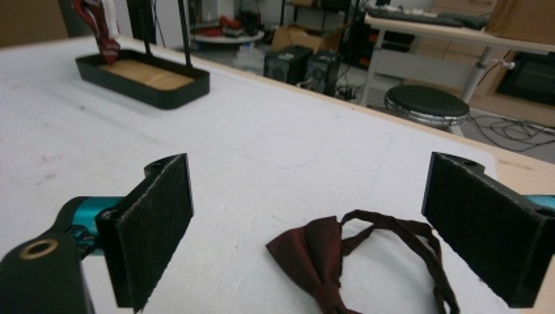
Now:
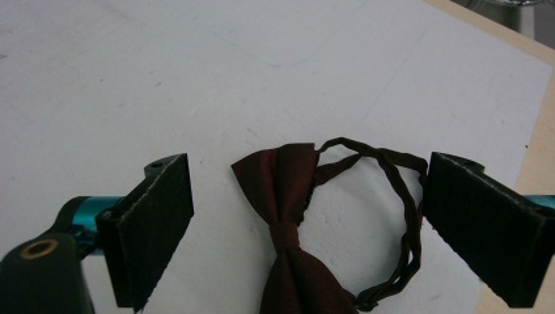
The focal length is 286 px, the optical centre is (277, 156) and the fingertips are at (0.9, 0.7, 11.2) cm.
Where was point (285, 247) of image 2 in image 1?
[334, 305]
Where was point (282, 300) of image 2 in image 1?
out of view
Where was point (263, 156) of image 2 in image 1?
[293, 232]
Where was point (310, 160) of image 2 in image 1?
[336, 229]
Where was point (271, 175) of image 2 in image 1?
[304, 248]
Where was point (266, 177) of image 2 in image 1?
[300, 249]
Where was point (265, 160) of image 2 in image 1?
[295, 235]
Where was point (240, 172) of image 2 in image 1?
[275, 248]
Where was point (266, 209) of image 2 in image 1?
[307, 276]
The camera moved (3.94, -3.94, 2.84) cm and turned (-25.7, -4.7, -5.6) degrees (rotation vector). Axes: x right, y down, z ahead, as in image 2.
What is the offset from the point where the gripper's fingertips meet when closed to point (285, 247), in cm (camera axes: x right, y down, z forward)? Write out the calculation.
In image 1: (334, 305)
Lens distortion: small
Without the rotation = (334, 305) rotated by (25.7, 4.7, 5.6) degrees = (343, 172)
Parallax in y = 172 - 247 = -75 px
Pixels from centre = 172 - 156 = 16 px
Depth = (focal length · move down - pixels from centre · move ahead) / parallax = (286 · (-3.94) - 16 · 2.84) / (-75) = (-1126.84 - 45.44) / (-75) = -1172.28 / (-75) = 15.6 cm
Right of the camera = (x - centre x) · depth / focal length = (285 - 277) · 15.6 / 286 = 0.4 cm
Down from the camera = (y - centre y) · depth / focal length = (247 - 156) · 15.6 / 286 = 5.0 cm
From the fingertips = (right, down, depth) - fingertips = (0.4, 5.0, 15.6) - (0.9, 0.7, 11.2) = (-0.5, 4.3, 4.4) cm
Would closing now pinch that exact spot? no
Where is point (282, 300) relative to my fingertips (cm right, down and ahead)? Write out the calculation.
In image 1: out of view, so can't triangulate
Estimated depth ≈ 14.9 cm
Right of the camera = (x - centre x) · depth / focal length = (282 - 277) · 14.9 / 286 = 0.3 cm
Down from the camera = (y - centre y) · depth / focal length = (300 - 156) · 14.9 / 286 = 7.5 cm
From the fingertips = (right, down, depth) - fingertips = (0.3, 7.5, 14.9) - (0.9, 0.7, 11.2) = (-0.6, 6.8, 3.7) cm
Would closing now pinch that exact spot? no
